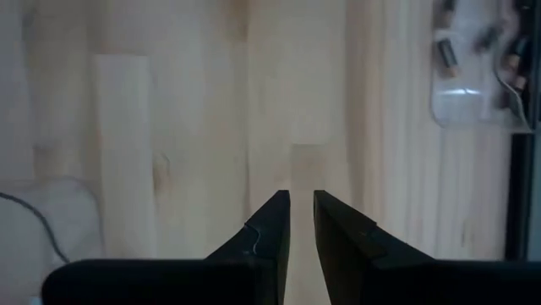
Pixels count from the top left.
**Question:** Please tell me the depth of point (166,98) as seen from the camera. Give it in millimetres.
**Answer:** 255 mm

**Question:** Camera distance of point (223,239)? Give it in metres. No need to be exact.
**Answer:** 0.28 m

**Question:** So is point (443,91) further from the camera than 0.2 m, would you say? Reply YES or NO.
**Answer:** YES

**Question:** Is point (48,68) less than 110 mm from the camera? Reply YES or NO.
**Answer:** NO

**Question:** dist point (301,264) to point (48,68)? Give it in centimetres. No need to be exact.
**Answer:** 30 cm

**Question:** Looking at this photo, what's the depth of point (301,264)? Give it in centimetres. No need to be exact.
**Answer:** 31 cm

